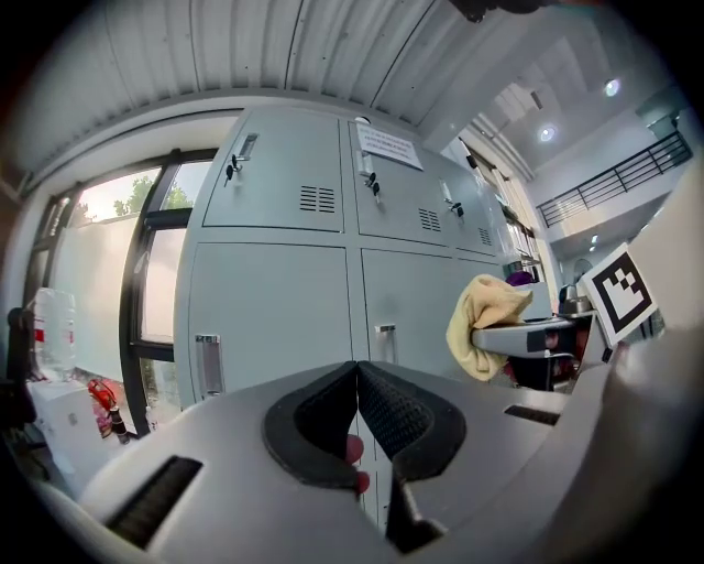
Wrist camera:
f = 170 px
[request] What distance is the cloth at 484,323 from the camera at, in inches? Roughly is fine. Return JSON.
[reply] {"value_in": 5}
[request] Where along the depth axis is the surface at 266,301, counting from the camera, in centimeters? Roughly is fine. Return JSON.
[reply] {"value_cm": 23}
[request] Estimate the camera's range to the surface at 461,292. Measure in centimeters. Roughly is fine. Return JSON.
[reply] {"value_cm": 38}
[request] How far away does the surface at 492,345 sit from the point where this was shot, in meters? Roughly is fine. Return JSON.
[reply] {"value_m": 0.13}
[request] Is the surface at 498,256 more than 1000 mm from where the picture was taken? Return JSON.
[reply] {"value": false}
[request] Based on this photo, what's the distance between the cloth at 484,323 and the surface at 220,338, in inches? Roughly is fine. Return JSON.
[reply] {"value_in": 13}
